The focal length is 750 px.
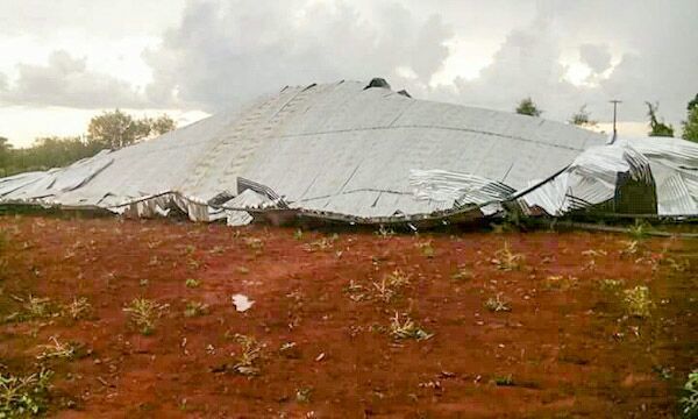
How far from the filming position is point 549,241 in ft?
21.8

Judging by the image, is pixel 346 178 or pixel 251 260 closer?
pixel 251 260

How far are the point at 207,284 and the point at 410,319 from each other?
73.3 inches

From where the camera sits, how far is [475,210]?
711cm

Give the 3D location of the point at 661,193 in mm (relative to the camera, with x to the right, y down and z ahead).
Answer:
(3104, -156, 7441)

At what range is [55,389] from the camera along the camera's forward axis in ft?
11.4

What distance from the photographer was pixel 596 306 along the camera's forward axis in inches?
175

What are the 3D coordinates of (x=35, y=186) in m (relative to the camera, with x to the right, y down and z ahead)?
(-5.12, -0.37, 12.23)

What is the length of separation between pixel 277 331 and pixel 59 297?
1990 mm

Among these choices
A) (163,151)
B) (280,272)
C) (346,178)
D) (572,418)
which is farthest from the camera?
(163,151)

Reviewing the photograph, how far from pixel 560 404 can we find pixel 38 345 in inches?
111

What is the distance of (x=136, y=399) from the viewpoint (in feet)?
10.9

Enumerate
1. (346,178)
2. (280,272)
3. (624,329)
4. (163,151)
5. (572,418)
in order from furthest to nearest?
(163,151), (346,178), (280,272), (624,329), (572,418)

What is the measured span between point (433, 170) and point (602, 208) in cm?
184

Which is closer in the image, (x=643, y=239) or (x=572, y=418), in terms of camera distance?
(x=572, y=418)

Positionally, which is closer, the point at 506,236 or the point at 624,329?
the point at 624,329

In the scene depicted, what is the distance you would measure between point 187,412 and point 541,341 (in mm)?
1822

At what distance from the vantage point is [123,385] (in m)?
3.52

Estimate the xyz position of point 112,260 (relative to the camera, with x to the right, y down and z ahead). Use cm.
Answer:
(-212, 45, 670)

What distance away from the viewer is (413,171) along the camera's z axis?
8.19 meters

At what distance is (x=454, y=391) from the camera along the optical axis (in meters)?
3.23

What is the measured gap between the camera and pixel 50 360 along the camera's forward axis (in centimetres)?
388

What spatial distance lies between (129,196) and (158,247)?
3.64m
